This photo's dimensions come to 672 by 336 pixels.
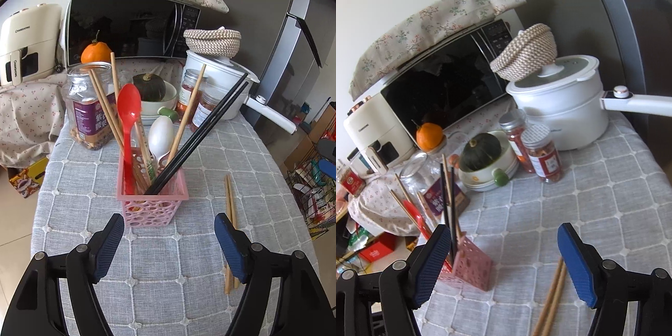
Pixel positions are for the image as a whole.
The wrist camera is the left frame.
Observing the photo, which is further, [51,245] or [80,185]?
[80,185]

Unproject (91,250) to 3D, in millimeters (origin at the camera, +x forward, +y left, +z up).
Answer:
(68, 41, -43)

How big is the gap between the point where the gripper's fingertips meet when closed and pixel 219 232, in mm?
45

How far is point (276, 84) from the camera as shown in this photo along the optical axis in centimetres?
43.5

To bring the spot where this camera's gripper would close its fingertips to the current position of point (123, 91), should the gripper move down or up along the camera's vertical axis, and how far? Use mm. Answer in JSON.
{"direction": "up", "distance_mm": 121}

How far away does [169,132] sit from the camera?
0.20 meters

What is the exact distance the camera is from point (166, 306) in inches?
6.25

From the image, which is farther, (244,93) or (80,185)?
(244,93)

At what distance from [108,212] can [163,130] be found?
0.16 m

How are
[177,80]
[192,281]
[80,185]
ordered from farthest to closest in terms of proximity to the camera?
1. [177,80]
2. [80,185]
3. [192,281]

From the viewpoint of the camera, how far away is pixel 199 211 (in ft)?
0.90

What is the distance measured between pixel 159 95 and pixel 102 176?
22.7 cm

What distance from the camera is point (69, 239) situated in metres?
0.19

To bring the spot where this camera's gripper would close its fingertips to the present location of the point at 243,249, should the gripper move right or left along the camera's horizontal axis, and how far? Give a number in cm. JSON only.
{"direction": "right", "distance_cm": 3.9}

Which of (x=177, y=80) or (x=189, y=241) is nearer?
(x=189, y=241)

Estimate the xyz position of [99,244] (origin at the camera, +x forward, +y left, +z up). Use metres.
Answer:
(0.074, 0.038, -0.041)

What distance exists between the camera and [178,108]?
40.3 cm

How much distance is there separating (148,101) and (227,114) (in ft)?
0.86

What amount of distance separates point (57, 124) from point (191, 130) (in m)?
0.45

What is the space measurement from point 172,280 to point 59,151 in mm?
332

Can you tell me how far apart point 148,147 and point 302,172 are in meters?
0.67

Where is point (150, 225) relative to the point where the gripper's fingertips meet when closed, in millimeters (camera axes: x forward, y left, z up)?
(106, 29, -50)

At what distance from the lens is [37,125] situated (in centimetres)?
40.5

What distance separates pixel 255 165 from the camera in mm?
383

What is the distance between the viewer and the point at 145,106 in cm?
34.3

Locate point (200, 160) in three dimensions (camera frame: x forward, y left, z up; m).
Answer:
(0.354, -0.073, 0.016)

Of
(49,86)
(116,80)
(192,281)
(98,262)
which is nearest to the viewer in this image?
(98,262)
